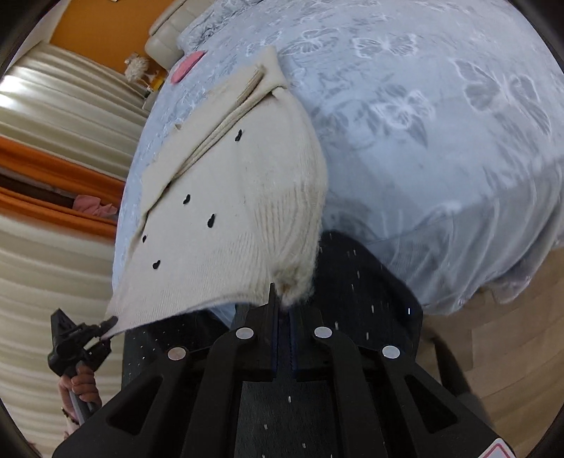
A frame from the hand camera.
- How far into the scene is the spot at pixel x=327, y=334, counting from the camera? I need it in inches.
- It's about 3.0 in away.
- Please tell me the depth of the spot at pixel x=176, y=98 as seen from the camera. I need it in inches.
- Roughly 26.9 in from the viewpoint.
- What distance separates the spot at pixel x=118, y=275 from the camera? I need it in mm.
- 575 mm.
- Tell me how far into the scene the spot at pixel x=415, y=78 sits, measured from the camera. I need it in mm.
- It's about 172 mm away.
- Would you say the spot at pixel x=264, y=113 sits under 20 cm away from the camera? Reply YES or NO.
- NO
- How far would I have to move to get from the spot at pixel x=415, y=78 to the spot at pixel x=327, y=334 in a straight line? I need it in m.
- Roughly 0.285 m in a straight line.
